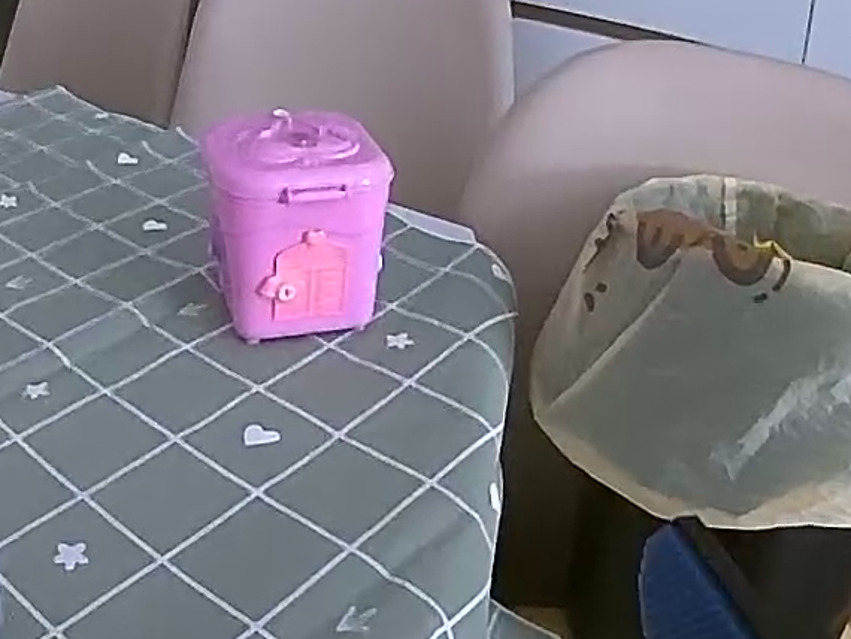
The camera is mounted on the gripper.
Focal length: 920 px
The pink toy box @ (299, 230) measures 8.0 cm across.
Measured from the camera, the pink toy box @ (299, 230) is 41.4 cm away.
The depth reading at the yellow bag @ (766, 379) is 37.4 cm.
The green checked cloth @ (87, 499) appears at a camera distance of 35.0 cm.
